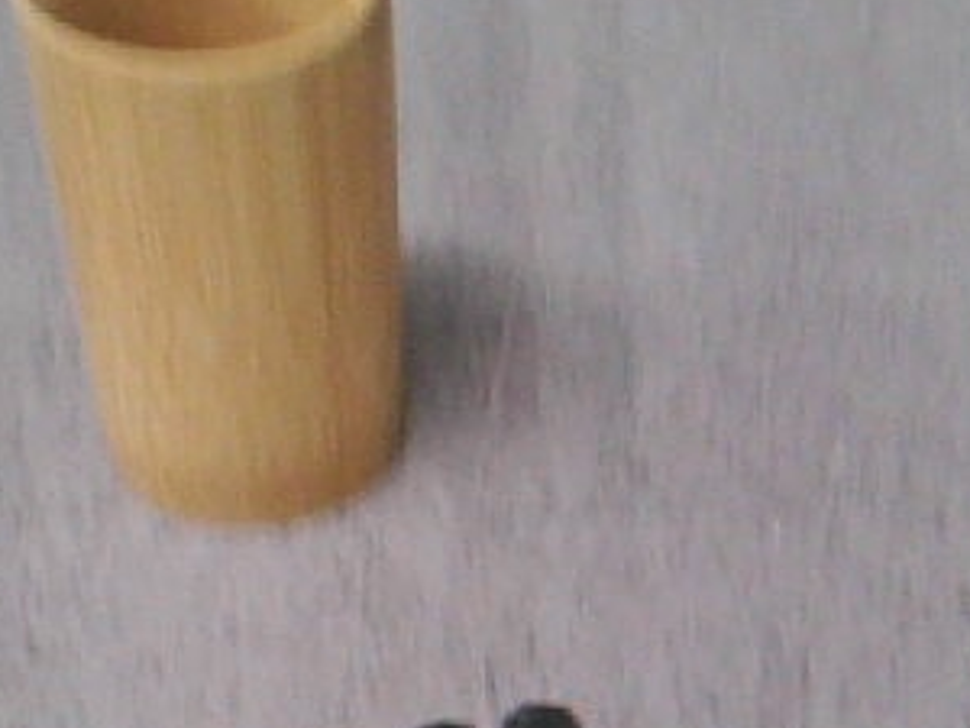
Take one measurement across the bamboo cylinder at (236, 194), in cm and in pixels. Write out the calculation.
Real size: about 7.2 cm
Endpoints: (60, 203), (392, 187)
Size in the image = sqrt((392 - 60)^2 + (203 - 187)^2) = 332 px
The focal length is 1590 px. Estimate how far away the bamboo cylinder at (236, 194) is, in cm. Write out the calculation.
Distance from the camera = focal length * real size / size in the image = 1590 * 7.2 / 332 = 34.5 cm
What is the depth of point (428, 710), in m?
0.35
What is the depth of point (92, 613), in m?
0.37
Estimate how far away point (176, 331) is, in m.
0.35
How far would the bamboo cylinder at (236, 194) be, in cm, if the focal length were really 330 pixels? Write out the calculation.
Distance from the camera = focal length * real size / size in the image = 330 * 7.2 / 332 = 7.2 cm
